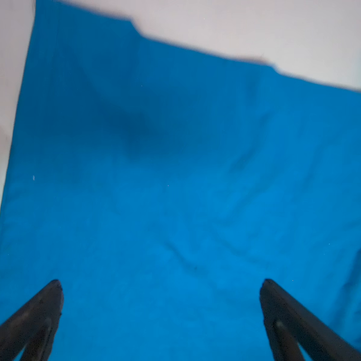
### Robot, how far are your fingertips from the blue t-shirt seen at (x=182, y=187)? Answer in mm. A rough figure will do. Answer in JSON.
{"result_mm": 119}

